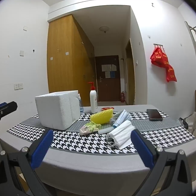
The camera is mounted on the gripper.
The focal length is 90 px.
Which one is farther, camera-wise: the point at (76,85) or the table located at (91,163)?
Answer: point at (76,85)
checking depth order, the point at (49,83) or the point at (12,100) nearer the camera?
Answer: point at (12,100)
From the table located at (91,163), how far is the point at (12,100) (m)? Digits only.
Answer: 1.31
Between the point at (49,83) and the point at (99,118), what's the distance (m)? Digits only.
Answer: 1.69
